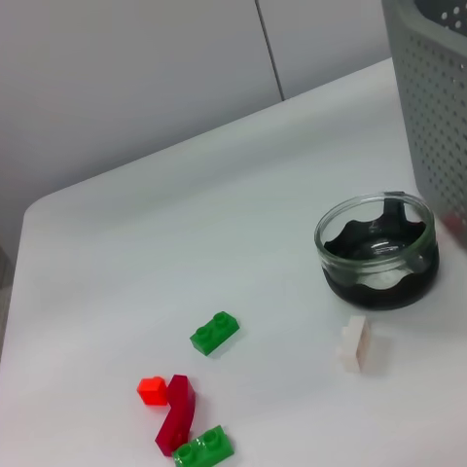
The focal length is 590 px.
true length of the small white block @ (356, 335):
3.4 centimeters
